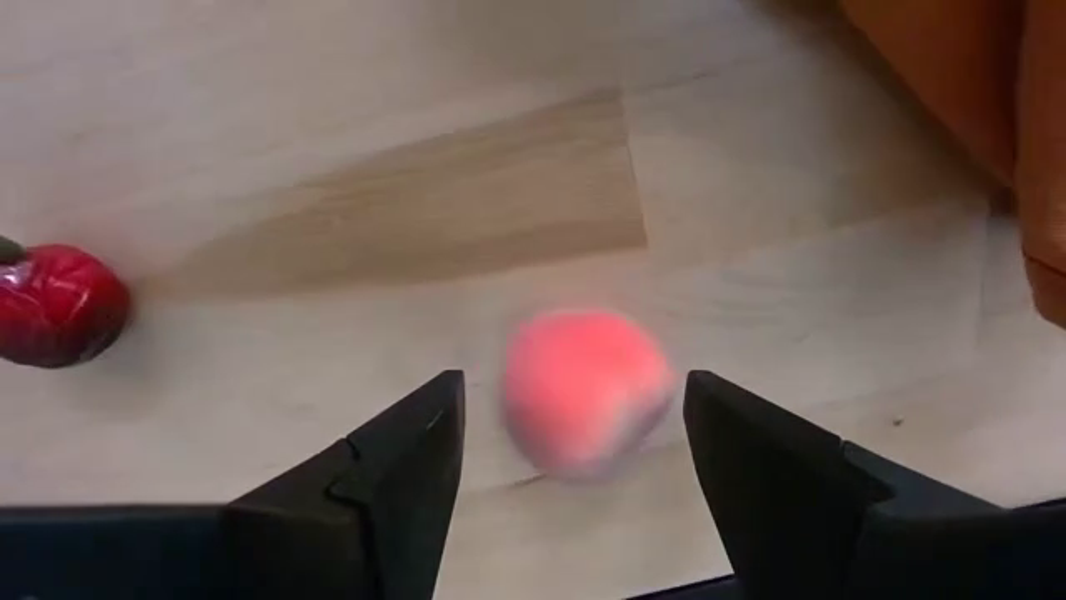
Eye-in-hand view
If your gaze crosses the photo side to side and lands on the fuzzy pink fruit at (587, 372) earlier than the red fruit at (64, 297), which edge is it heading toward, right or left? left
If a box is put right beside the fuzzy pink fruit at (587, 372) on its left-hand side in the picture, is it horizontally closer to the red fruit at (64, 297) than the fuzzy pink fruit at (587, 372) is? yes
